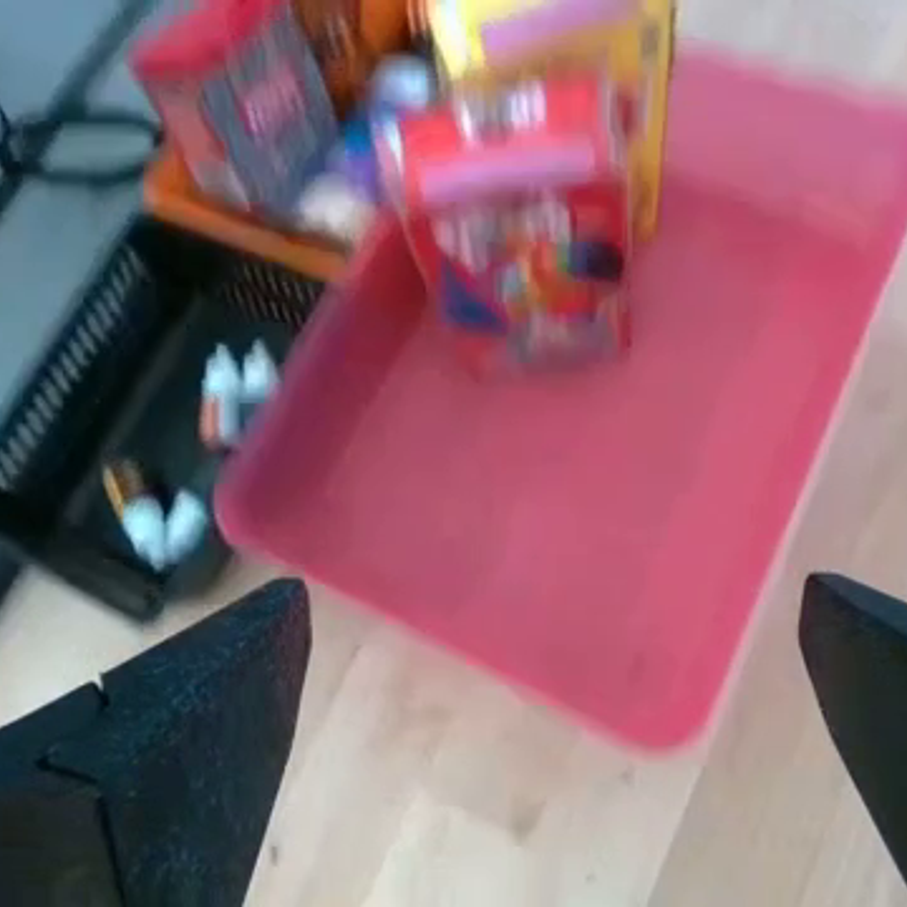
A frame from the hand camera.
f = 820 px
The real-world width of the red carton at pixel column 502, row 162 is close to 71 millimetres.
Looking at the black basket and the red carton at pixel column 502, row 162, the camera sits closer to the red carton.
Measured from the camera, the closer of the red container at pixel column 547, row 515 and the yellow carton at pixel column 502, row 46 is the yellow carton.
